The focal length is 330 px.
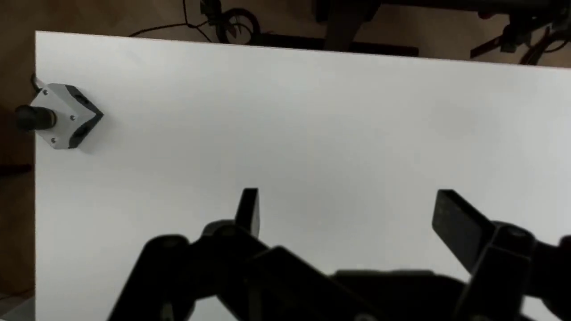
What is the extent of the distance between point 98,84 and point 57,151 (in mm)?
141

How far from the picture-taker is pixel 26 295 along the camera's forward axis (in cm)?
154.4

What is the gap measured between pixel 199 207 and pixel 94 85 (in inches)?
10.69

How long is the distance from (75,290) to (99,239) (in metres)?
0.112

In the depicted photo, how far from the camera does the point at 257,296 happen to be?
0.096 metres

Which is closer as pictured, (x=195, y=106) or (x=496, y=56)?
(x=195, y=106)

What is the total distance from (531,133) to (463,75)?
144 millimetres

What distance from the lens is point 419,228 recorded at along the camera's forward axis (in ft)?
1.798

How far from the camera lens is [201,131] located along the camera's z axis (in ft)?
1.811

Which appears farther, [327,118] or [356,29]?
[356,29]

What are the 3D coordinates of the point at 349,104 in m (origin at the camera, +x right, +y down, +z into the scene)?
(0.101, -0.093, 0.530)

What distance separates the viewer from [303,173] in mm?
549

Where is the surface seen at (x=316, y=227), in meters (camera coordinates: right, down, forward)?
(0.050, 0.112, 0.559)

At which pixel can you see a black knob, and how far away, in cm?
(40,118), 48.1 cm

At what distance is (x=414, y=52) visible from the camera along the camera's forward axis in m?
1.181

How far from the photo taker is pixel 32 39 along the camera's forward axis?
1375 mm

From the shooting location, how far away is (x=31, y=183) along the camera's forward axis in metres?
1.482

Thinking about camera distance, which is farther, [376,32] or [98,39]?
[376,32]
